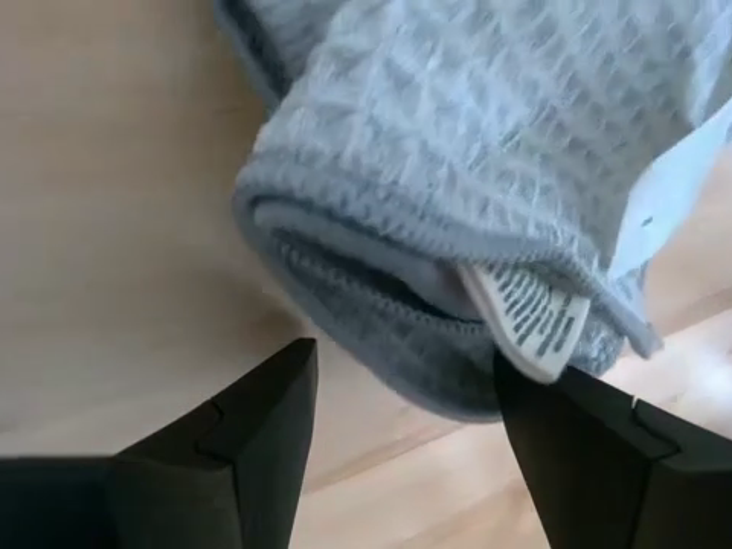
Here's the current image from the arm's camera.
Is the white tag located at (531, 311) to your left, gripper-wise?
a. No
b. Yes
a
